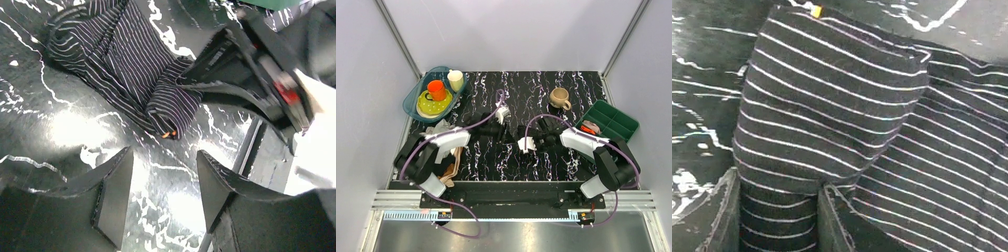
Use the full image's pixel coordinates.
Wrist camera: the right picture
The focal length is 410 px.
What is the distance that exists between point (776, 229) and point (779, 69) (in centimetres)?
5.2

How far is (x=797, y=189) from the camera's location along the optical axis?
13.1 cm

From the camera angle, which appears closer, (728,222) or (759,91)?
(728,222)

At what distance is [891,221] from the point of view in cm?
17.6

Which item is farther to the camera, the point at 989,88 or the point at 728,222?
the point at 989,88

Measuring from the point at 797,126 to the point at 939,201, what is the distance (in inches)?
3.19

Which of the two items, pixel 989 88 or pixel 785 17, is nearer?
pixel 785 17

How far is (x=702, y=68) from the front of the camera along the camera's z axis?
0.14 metres

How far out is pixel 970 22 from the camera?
0.582 ft

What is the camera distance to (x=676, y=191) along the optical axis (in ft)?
0.50

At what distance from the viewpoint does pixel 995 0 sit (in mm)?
179

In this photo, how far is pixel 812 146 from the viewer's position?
131 mm

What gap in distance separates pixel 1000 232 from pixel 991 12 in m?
0.10

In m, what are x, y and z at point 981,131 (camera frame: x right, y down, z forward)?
(0.057, 0.002, 0.178)

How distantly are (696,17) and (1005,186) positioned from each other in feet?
0.48

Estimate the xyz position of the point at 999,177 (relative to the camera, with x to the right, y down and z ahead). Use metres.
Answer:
(0.068, 0.022, 0.187)

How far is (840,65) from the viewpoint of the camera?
0.433ft

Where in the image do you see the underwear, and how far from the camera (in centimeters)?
[829,102], 13.1 centimeters
